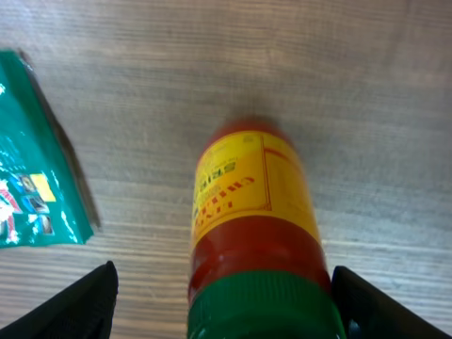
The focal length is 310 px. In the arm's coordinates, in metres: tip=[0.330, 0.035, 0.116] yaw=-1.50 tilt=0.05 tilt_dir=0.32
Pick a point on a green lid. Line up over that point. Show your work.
Green lid: at (260, 304)
Going straight down, the gripper lands at: (222, 280)
Gap right in the picture ≈ 0.010 m
Gap up in the picture ≈ 0.006 m, ignoring height (the point only appears below the landing spot because of the viewpoint)
Picture right, in the arm's axes = (cos(yaw), sin(yaw)) = (cos(-1.50), sin(-1.50)) = (0.071, -0.997)
Picture up, in the arm's axes = (-sin(yaw), cos(yaw)) = (0.997, 0.071)
Move = gap right · picture right + gap up · picture up = 0.010 · (0.071, -0.997) + 0.006 · (0.997, 0.071) = (0.007, -0.010) m
Goal = tip + move = (0.330, 0.035) + (0.007, -0.010) = (0.337, 0.025) m
Length of the move = √(0.007² + (-0.010)²) = 0.012 m
Lined up before the move (within 0.02 m)? 0.012 < 0.02, so yes
